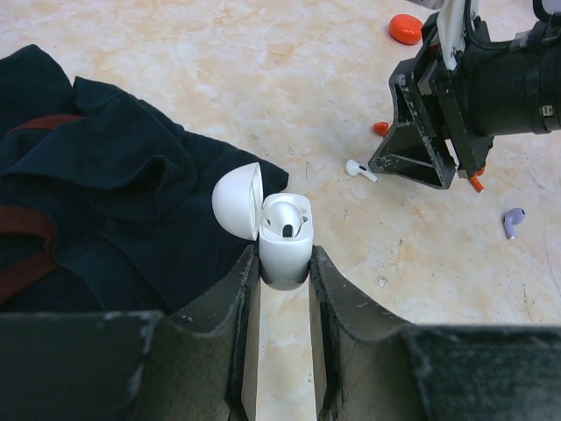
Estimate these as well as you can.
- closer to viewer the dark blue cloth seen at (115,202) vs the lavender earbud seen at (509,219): The dark blue cloth.
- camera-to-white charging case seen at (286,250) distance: 4.7 in.
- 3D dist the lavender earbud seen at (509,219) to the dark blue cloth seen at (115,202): 13.5 in.
